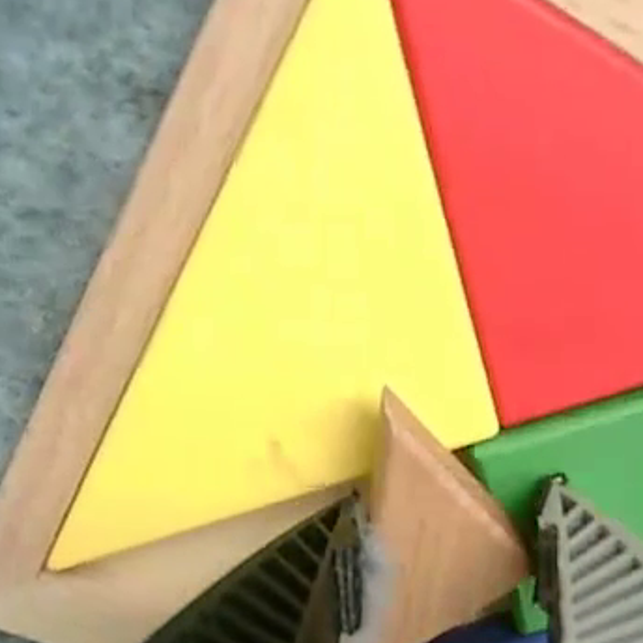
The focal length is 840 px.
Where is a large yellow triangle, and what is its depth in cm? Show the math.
Location: (313, 324)
Edges: (192, 249), (490, 390)
Size in the image = √((490 - 192)² + (390 - 249)²) = 330 px
Actual size ≈ 4.4 cm
Depth = focal length · actual size / size in the image = 840 · 4.4 / 330 = 11.2 cm
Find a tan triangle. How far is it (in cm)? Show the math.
Location: (425, 500)
Edges: (373, 537), (526, 563)
Size in the image = √((526 - 373)² + (563 - 537)²) = 155 px
Actual size ≈ 2.2 cm
Depth = focal length · actual size / size in the image = 840 · 2.2 / 155 = 11.9 cm
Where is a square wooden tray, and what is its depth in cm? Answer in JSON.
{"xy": [156, 251], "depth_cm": 10.7}
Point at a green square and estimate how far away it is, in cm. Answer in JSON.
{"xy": [612, 475], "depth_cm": 12.4}
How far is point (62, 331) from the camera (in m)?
0.119
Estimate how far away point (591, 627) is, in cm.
9.5
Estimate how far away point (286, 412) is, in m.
0.116
